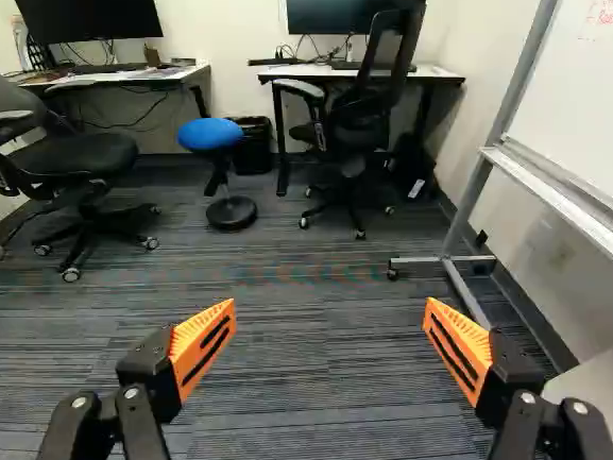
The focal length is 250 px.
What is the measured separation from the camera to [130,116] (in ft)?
7.263

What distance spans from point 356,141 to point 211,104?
1.409 meters

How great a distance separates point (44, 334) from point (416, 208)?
6.972ft

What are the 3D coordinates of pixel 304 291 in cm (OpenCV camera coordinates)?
(-1.0, 30.8, 123.8)

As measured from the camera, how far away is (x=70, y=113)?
7.139ft

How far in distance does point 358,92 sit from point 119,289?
1469 mm

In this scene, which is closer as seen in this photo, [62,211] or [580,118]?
[580,118]

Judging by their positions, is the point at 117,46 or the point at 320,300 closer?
the point at 320,300

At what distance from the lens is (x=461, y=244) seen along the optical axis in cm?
141.6

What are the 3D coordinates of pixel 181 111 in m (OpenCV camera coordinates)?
(-1.004, -0.951, 2.181)

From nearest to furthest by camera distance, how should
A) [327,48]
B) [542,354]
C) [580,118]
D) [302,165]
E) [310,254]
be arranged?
[580,118], [542,354], [310,254], [327,48], [302,165]

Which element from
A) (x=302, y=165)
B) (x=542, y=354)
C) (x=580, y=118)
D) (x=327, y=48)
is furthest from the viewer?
(x=302, y=165)

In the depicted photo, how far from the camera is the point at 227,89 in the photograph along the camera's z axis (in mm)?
2065

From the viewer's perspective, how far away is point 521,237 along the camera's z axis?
1067 mm

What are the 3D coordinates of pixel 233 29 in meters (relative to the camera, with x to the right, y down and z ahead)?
(-0.491, -1.356, 1.839)

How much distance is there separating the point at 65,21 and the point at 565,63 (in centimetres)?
251.9

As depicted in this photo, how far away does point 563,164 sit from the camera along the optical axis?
2.010 feet

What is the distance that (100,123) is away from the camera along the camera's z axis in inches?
88.22

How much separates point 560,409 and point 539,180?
2.737ft

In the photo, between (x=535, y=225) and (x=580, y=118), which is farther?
(x=535, y=225)

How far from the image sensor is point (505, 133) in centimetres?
82.4

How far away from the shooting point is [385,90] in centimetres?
117.6

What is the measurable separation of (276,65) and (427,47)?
1100mm
